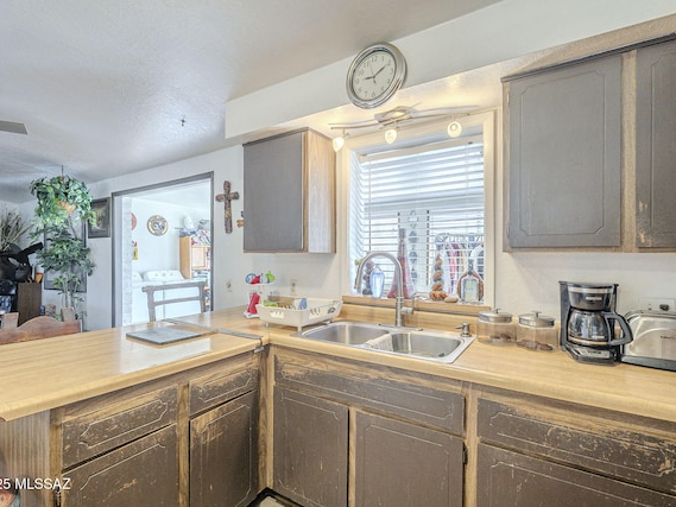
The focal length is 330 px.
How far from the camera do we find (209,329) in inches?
72.6

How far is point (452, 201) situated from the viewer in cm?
196

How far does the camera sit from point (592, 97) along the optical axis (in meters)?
1.23

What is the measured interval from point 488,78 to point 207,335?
1.83m

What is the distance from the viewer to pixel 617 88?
1188 mm

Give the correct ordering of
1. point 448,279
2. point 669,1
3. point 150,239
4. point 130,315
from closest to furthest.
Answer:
point 669,1 → point 448,279 → point 130,315 → point 150,239

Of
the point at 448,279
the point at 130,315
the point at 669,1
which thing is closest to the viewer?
the point at 669,1

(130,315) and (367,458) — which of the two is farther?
(130,315)

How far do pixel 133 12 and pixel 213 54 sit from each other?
0.36 m

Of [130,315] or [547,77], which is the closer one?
[547,77]

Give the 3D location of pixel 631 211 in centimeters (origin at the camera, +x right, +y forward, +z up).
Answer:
(107, 118, 15)

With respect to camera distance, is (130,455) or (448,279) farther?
(448,279)

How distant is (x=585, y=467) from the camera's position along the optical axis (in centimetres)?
100

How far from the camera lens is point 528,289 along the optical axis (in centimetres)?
162

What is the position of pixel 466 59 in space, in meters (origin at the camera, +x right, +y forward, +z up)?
(0.55, 1.40, 0.83)

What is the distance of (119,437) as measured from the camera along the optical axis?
3.84 feet

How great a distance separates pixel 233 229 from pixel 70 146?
1723 mm

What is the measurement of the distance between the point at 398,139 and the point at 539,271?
1.11 metres

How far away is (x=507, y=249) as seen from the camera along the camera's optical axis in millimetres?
1436

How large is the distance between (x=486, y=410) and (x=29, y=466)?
59.8 inches

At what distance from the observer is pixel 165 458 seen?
1.30 meters

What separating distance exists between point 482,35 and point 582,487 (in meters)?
1.67

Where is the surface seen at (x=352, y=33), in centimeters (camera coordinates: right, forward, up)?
(7, 154, 102)
